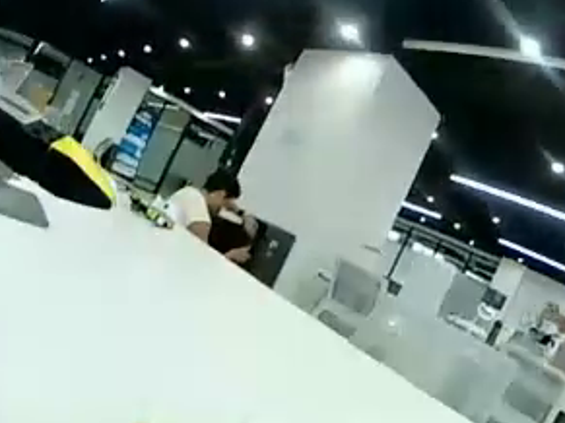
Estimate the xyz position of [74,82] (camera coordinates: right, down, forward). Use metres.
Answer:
(-3.178, -2.021, 5.488)

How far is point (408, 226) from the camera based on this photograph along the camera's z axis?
556.6 centimetres

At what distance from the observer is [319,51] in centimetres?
353.9

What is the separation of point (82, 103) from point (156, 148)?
1.52 metres

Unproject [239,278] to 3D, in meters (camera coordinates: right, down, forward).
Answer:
(-0.132, 0.207, 1.249)

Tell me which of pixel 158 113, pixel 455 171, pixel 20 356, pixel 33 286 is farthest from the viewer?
pixel 158 113

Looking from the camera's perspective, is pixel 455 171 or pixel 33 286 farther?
pixel 455 171

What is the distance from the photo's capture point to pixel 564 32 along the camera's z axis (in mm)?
2099

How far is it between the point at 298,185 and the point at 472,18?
188.6 cm

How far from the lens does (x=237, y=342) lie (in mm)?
692

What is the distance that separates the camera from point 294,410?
0.52 metres

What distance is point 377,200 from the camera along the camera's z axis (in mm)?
3406

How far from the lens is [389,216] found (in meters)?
3.54

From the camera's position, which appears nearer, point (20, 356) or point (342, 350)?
point (20, 356)

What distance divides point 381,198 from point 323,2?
1.78m

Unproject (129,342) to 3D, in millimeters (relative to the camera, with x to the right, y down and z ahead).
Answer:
(-201, 168, 488)

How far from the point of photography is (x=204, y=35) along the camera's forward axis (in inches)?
177.35

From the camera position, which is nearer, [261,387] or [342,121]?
[261,387]

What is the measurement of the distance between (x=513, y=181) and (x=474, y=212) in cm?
94.2

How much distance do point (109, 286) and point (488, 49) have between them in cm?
293.0

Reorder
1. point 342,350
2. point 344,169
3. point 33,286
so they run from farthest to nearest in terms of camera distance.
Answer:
point 344,169, point 342,350, point 33,286

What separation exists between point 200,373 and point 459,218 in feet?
18.13

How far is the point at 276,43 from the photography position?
409.1cm
